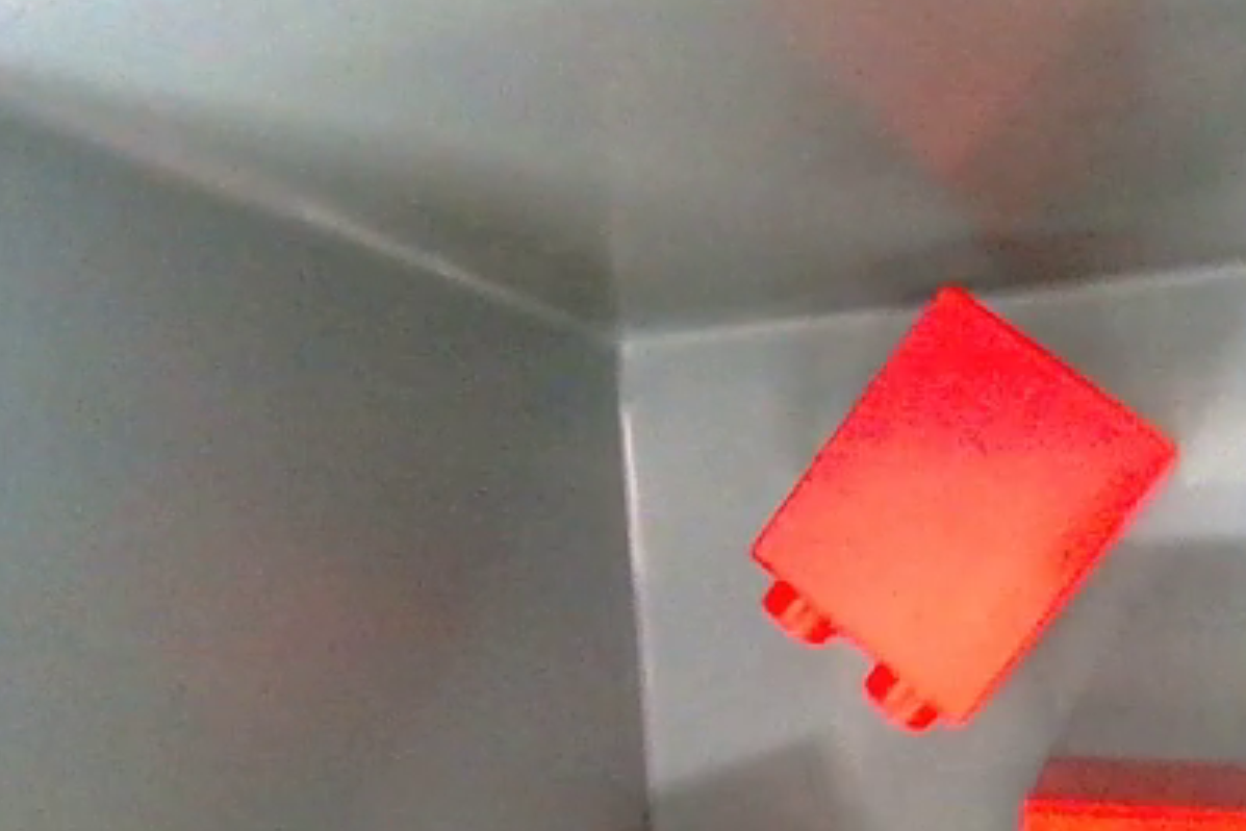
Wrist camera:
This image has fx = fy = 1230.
**Is a left pan the correct fix for the tilted red brick seen at (960, 510) being off-centre?**
no

**Which side of the frame should the arm head for if it wants to avoid the dark grey bin seen at (260, 620): left or right?**
right

